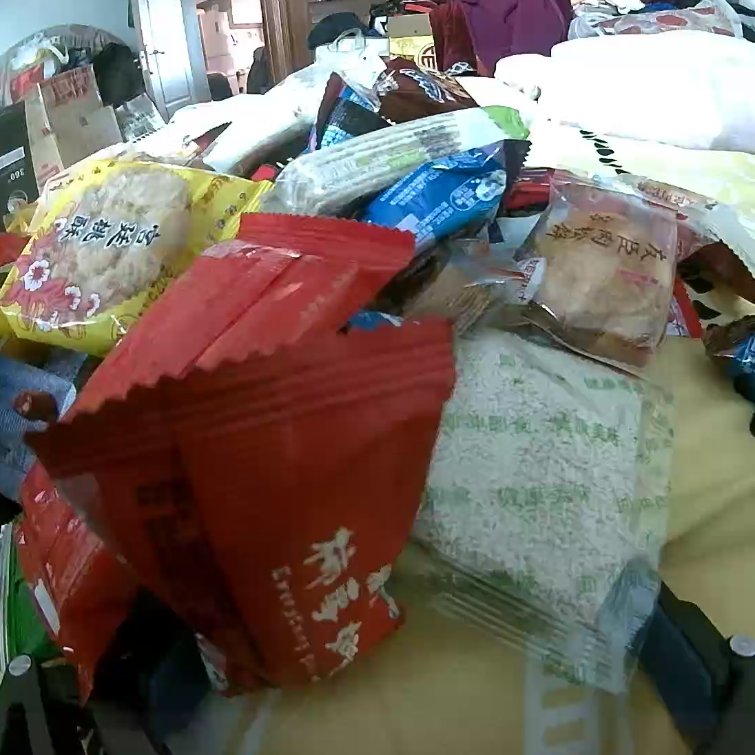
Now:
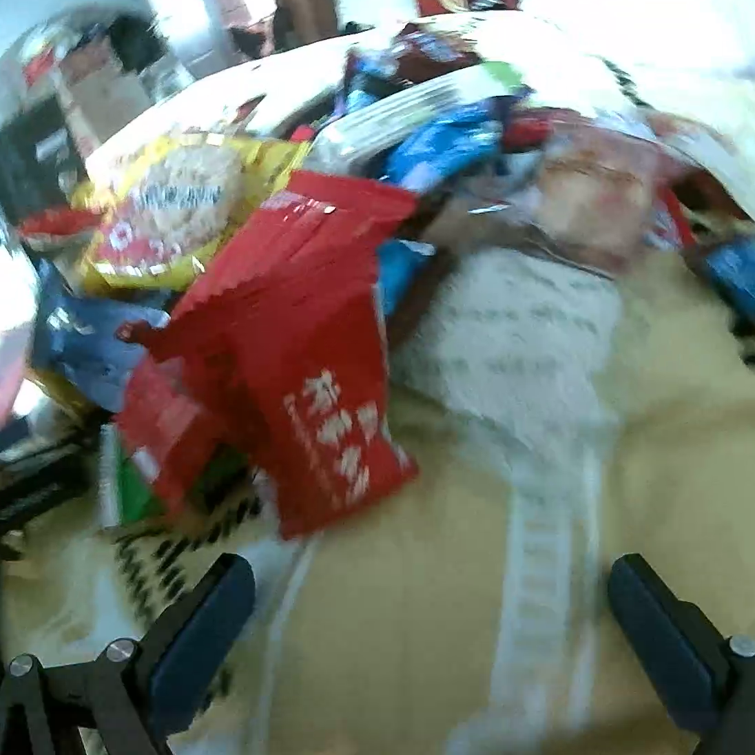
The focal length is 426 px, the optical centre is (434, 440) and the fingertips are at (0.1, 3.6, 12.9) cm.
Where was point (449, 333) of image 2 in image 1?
[443, 447]
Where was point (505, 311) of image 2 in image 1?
[511, 417]
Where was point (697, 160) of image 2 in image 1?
[716, 232]
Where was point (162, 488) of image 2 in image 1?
[62, 644]
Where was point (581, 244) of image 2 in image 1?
[596, 330]
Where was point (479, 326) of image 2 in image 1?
[481, 438]
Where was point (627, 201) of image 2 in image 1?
[649, 278]
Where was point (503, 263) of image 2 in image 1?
[504, 352]
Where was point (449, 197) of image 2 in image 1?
[439, 262]
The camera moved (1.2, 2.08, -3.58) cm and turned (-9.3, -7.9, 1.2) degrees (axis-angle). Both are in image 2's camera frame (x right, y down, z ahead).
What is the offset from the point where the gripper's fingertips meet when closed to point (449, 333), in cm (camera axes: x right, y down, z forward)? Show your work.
In image 1: (443, 447)
Lens distortion: small
Without the rotation = (443, 447) rotated by (9.3, 7.9, -1.2) degrees = (502, 376)
Shift in x = 502 - 449 = 53 px
Pixels from centre = 502 - 434 = 68 px
Depth = (focal length * move right - pixels from centre * move ahead) / shift = (426 * 1.2 - 68 * (-3.58)) / 53 = (511.2 - (-243.44)) / 53 = 754.64 / 53 = 14.2 cm
Right of the camera = (x - centre x) * depth / focal length = (449 - 434) * 14.2 / 426 = 0.5 cm
Down from the camera = (y - centre y) * depth / focal length = (333 - 440) * 14.2 / 426 = -3.6 cm
Offset = (right, down, depth) - fingertips = (0.5, -3.6, 14.2) - (0.1, 3.6, 12.9) = (0.4, -7.2, 1.3) cm
Would the fingertips close on that exact spot? no
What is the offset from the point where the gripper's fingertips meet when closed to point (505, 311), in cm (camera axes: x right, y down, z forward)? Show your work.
In image 1: (511, 417)
Lens distortion: small
Without the rotation = (511, 417) rotated by (9.3, 7.9, -1.2) degrees = (575, 342)
Shift in x = 575 - 505 = 70 px
Pixels from centre = 575 - 434 = 141 px
Depth = (focal length * move right - pixels from centre * move ahead) / shift = (426 * 1.2 - 141 * (-3.58)) / 70 = (511.2 - (-504.78)) / 70 = 1015.98 / 70 = 14.5 cm
Right of the camera ~ 2.5 cm
Down from the camera ~ -4.6 cm
Offset = (right, down, depth) - fingertips = (2.5, -4.6, 14.5) - (0.1, 3.6, 12.9) = (2.4, -8.2, 1.6) cm
Would the fingertips close on that exact spot? no
